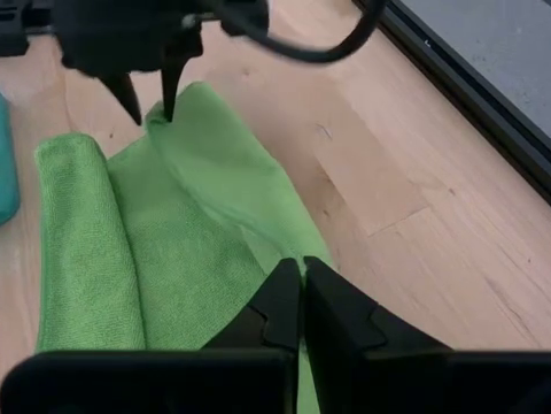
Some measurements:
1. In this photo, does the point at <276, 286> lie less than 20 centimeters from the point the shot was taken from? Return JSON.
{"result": true}
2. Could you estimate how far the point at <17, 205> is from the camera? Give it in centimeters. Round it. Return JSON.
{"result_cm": 32}
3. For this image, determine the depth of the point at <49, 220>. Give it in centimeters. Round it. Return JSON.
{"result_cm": 29}
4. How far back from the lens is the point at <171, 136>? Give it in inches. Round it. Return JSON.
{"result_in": 12}
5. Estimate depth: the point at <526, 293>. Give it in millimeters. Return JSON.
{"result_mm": 228}
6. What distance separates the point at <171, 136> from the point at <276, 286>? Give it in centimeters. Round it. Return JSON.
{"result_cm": 25}
